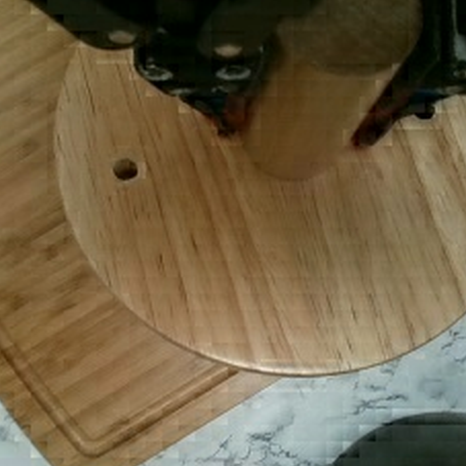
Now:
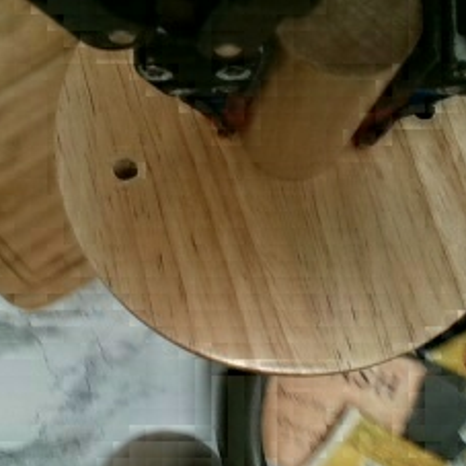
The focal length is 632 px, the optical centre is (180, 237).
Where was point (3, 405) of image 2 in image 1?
out of view
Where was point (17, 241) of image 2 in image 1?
[71, 400]
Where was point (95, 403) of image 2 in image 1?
out of view
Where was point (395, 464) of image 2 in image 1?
out of view
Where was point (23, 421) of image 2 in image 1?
out of view
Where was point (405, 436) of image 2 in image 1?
out of view
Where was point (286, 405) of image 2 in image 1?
out of view
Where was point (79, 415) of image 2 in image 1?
out of view
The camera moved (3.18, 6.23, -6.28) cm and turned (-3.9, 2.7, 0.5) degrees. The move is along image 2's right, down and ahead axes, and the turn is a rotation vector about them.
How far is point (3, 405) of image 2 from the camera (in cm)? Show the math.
Same point in image 1: out of view, so can't triangulate
Depth by eye ≈ 42.3 cm
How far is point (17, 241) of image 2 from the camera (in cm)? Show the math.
Same point in image 1: (71, 400)
Lens distortion: small
Without the rotation = (71, 400) rotated by (3.9, -2.7, -0.5) degrees = (43, 357)
Shift in y = 357 − 241 = 116 px
Pixels from centre = 357 − 237 = 120 px
Depth = (focal length × move down − pixels from centre × move ahead) ÷ shift = (632 × 6.23 − 120 × (-6.28)) ÷ 116 = (3937.36 − (-753.6)) ÷ 116 = 4690.96 ÷ 116 = 40.4 cm
